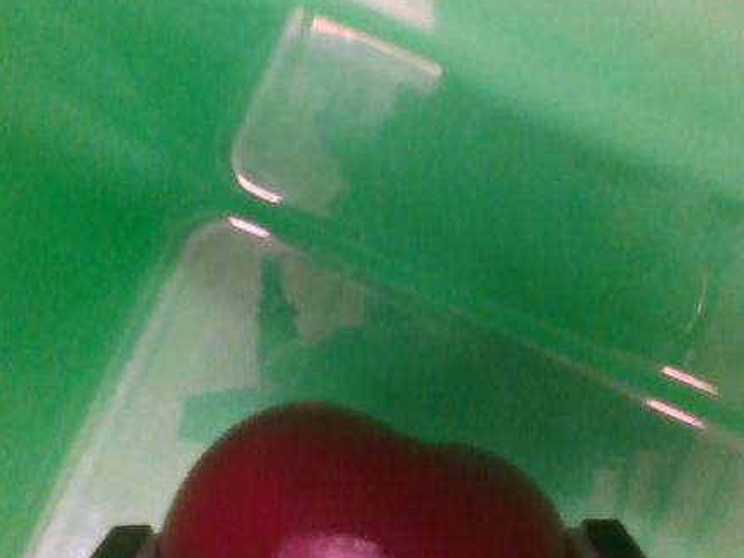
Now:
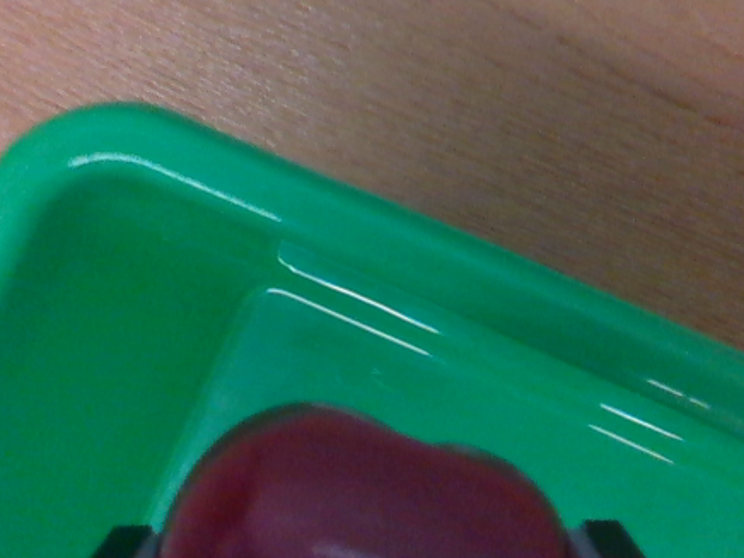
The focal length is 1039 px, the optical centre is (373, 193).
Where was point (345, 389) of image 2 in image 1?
[334, 378]
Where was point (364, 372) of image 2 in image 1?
[363, 351]
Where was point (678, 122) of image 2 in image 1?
out of view
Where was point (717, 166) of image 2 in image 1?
out of view
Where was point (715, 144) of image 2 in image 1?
out of view
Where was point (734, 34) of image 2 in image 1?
out of view
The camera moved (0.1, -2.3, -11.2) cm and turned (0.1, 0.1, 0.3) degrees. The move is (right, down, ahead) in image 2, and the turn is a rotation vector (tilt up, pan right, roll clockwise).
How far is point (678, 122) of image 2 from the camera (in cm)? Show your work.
In image 1: out of view, so can't triangulate
Depth by eye ≈ 30.0 cm
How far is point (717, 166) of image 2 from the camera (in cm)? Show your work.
In image 1: out of view, so can't triangulate
Depth by eye ≈ 29.9 cm
